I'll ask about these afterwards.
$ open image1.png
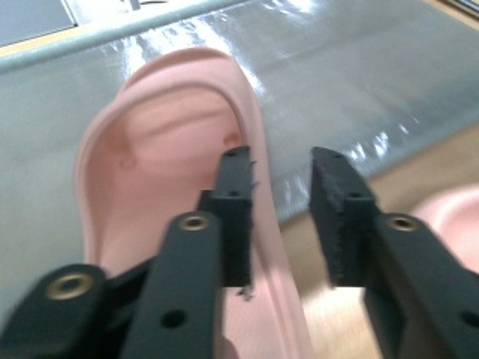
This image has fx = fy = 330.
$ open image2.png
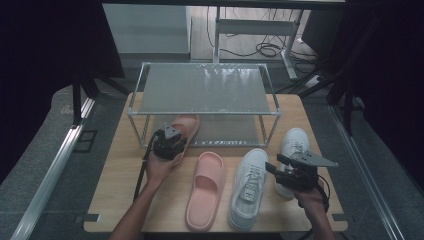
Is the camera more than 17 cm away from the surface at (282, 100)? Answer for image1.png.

Yep

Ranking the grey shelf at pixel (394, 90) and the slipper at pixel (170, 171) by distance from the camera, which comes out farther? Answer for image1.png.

The grey shelf

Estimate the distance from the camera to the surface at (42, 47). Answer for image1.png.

32.1 cm

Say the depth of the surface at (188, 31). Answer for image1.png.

32.1 cm

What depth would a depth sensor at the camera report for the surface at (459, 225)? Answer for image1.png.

14.9 cm

